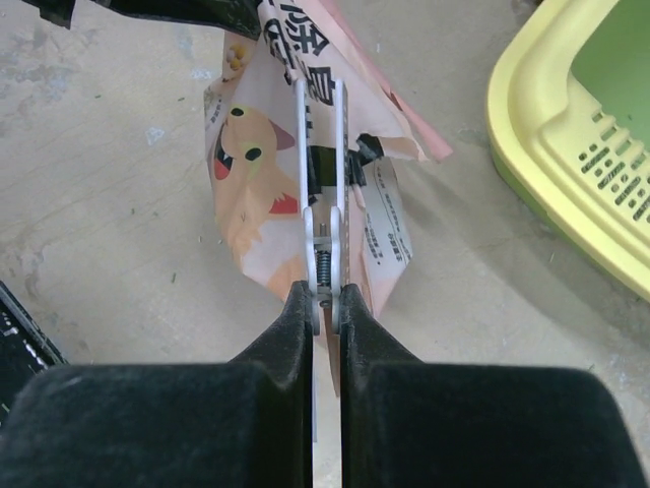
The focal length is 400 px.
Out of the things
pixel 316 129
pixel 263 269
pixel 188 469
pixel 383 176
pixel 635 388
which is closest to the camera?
pixel 188 469

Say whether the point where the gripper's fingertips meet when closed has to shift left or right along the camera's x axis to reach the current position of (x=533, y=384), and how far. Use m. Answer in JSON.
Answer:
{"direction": "right", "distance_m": 0.018}

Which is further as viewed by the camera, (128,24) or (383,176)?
(128,24)

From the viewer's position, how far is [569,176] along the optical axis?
23.8cm

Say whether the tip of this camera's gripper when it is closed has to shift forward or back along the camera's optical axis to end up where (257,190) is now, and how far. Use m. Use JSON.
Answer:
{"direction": "forward", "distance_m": 0.071}

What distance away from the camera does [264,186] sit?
0.718 ft

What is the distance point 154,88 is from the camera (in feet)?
1.175

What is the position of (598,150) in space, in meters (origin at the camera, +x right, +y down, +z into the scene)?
(0.162, -0.060, 0.239)

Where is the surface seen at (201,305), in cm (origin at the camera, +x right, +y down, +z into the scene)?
(-10.6, 4.6, 32.6)

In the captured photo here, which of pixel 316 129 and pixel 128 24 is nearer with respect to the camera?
pixel 316 129

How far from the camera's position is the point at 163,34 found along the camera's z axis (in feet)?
1.204

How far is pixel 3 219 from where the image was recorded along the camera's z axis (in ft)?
1.133

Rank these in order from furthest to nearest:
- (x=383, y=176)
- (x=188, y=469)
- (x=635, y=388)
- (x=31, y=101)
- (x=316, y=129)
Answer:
(x=31, y=101), (x=635, y=388), (x=383, y=176), (x=316, y=129), (x=188, y=469)

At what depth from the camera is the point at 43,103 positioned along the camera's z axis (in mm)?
361

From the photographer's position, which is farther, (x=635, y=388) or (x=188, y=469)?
(x=635, y=388)

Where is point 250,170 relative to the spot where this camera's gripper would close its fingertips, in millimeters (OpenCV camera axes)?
(-44, -60, 73)

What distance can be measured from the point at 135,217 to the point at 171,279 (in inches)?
2.51

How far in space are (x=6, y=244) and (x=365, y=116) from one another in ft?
1.107

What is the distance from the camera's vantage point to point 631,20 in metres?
0.337

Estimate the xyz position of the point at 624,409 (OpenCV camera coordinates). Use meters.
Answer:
(0.222, 0.121, 0.299)

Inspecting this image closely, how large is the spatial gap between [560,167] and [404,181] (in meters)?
0.123

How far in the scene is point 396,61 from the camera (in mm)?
352

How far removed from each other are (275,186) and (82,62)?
0.287 m

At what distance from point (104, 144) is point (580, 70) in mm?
421

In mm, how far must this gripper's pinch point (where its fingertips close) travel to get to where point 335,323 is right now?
30

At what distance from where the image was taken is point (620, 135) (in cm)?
24.5

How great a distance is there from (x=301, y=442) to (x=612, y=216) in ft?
0.809
